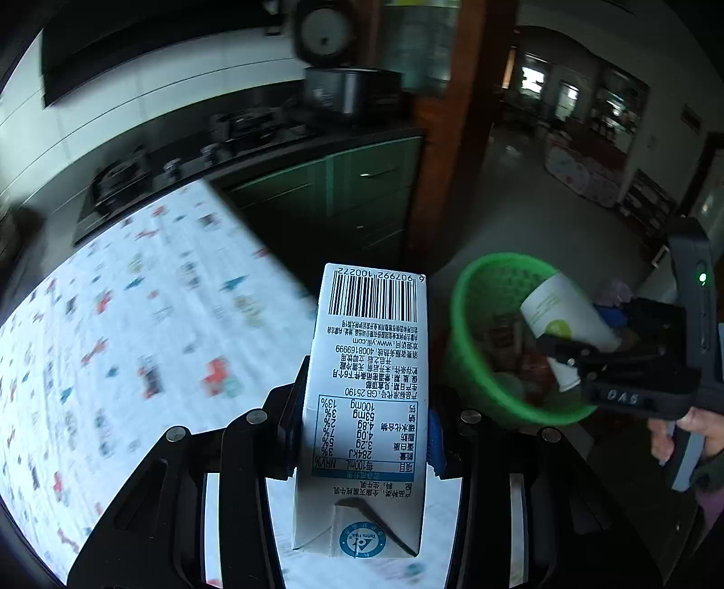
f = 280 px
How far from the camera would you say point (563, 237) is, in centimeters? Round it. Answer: 189cm
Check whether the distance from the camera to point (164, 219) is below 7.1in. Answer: no
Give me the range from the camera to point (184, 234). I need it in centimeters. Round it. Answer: 36cm
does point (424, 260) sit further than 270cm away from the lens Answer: no
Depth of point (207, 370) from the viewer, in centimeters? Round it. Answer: 23cm
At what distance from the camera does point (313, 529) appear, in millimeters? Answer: 61mm
